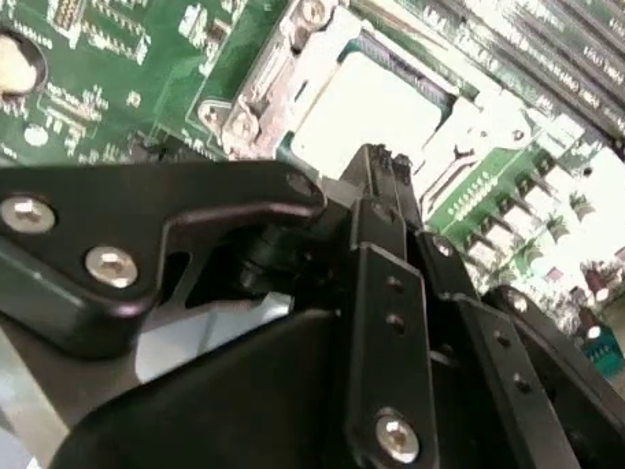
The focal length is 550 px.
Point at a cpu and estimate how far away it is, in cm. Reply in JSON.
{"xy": [359, 110], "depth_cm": 18.6}
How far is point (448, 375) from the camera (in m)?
0.10
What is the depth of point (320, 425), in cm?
7.4
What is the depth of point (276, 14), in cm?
17.5
